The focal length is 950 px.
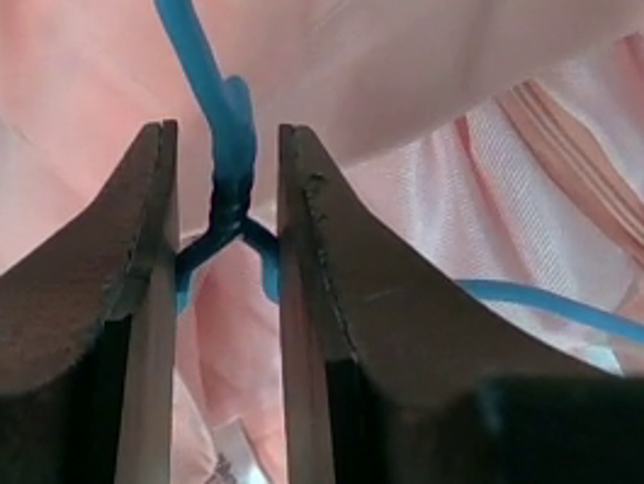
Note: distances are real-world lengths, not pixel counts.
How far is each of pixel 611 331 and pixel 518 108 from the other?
0.221 ft

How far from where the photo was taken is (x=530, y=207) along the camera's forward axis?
0.273 metres

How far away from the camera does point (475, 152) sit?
10.73 inches

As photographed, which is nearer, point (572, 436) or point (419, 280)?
point (572, 436)

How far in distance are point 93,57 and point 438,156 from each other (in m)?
0.110

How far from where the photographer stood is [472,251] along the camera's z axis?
0.281 metres

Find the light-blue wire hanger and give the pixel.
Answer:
(222, 144)

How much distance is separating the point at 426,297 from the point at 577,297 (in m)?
0.205

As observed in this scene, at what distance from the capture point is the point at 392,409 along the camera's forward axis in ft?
0.164

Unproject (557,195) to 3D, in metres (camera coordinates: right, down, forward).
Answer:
(0.065, -0.013, 0.272)

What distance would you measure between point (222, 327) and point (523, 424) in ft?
0.920

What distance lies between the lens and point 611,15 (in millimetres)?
185

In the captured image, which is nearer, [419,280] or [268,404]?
[419,280]

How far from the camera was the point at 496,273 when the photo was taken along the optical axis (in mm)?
281

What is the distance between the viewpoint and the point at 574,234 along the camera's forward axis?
0.898 feet

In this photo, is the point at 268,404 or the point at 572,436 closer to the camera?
the point at 572,436

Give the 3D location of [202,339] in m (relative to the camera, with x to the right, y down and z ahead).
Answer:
(-0.040, 0.032, 0.317)

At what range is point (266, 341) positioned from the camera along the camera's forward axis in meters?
0.313
